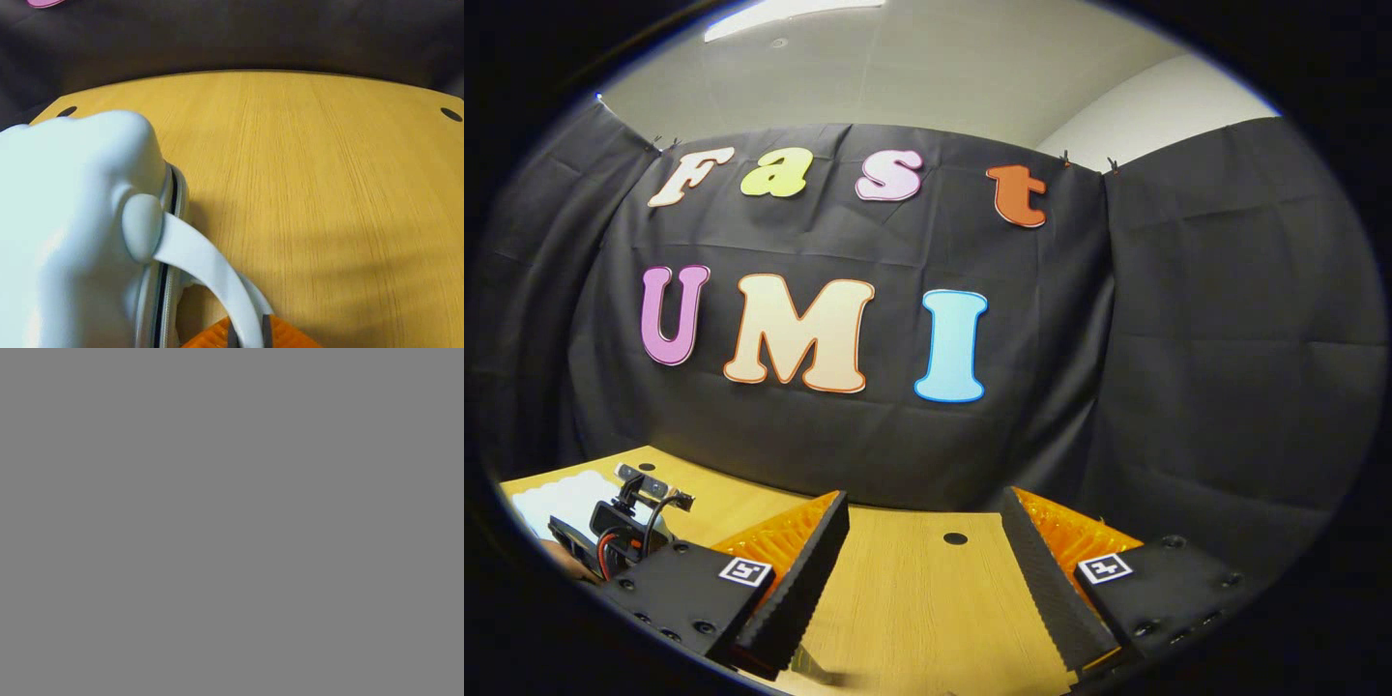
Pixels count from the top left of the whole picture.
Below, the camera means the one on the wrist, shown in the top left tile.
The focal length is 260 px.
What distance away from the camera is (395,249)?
0.689 ft

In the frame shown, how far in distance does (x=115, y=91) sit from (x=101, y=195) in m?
0.52

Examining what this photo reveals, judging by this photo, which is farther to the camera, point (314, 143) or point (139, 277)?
point (314, 143)

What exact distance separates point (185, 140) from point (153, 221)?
247 mm

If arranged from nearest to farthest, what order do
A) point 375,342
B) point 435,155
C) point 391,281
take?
1. point 375,342
2. point 391,281
3. point 435,155

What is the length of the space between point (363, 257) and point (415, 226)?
8.4cm

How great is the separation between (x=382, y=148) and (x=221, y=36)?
1.294ft

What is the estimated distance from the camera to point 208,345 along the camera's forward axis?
0.09 meters

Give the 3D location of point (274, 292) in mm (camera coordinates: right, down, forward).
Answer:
(35, 112, 192)

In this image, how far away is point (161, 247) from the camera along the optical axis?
0.13 m

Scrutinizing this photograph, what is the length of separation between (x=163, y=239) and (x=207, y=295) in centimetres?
8.9

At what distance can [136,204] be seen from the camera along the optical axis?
0.12 meters

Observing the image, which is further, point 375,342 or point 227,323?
point 375,342

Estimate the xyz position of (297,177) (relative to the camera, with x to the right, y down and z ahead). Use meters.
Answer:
(0.074, 0.004, 0.290)

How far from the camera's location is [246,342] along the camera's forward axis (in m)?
0.10

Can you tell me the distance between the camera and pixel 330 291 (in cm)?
18.9

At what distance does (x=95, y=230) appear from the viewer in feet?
0.33

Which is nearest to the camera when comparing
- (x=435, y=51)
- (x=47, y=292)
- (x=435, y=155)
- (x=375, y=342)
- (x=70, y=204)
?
(x=47, y=292)

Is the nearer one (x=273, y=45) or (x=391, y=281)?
(x=391, y=281)

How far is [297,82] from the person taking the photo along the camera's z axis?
0.47 metres

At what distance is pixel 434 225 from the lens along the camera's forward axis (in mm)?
224

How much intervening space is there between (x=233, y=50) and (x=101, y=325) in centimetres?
55.9

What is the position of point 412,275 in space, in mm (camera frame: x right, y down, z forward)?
(175, 105, 187)
